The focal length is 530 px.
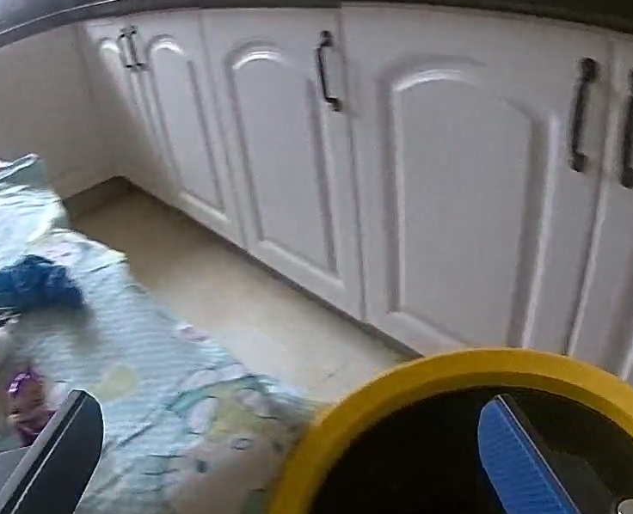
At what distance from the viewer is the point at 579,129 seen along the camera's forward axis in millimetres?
493

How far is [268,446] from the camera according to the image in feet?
0.916

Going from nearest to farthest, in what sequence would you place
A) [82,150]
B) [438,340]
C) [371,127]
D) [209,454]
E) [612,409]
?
[209,454] → [612,409] → [371,127] → [438,340] → [82,150]

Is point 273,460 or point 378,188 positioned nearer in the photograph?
point 273,460

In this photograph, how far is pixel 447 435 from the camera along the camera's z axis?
1.225ft

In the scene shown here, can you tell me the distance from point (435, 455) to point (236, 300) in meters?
0.955

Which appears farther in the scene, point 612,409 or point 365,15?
point 365,15

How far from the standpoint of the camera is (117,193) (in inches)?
71.44

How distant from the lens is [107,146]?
68.32 inches

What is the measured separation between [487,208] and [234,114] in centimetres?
57.8

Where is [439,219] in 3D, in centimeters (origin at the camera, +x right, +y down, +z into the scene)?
(17.6, -5.4, 74.6)

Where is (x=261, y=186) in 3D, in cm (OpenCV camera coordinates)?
(-11.5, -14.6, 109.3)

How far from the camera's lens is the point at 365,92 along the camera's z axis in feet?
2.416

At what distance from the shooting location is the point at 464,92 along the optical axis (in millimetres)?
607

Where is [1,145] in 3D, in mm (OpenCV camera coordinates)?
(-1016, -366, 1466)

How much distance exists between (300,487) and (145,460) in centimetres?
9.3

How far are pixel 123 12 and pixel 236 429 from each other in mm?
1244

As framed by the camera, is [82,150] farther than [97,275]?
Yes

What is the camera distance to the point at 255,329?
1.193 m

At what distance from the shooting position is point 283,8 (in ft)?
2.540

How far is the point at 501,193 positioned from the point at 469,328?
9.76 inches

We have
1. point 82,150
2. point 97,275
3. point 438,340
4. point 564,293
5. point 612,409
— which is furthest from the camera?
point 82,150

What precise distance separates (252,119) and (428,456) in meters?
0.771
